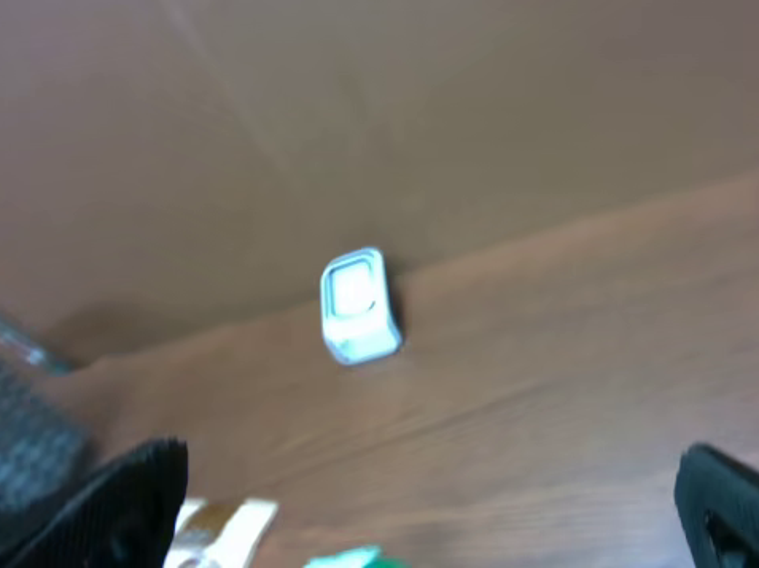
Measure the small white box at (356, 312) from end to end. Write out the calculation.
Actual size ≈ 14.4 cm
Endpoints: (343, 256), (368, 360)
Size in pixels = sqrt((368 - 343)^2 + (360 - 256)^2) = 107 px
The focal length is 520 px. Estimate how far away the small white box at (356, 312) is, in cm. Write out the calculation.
Distance = focal length * actual size / size in pixels = 520 * 14.4 / 107 = 70.0 cm
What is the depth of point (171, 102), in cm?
62.1
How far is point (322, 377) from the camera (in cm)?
70.2
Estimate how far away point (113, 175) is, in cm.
69.9
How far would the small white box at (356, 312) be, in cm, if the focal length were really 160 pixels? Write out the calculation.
Distance = focal length * actual size / size in pixels = 160 * 14.4 / 107 = 21.5 cm
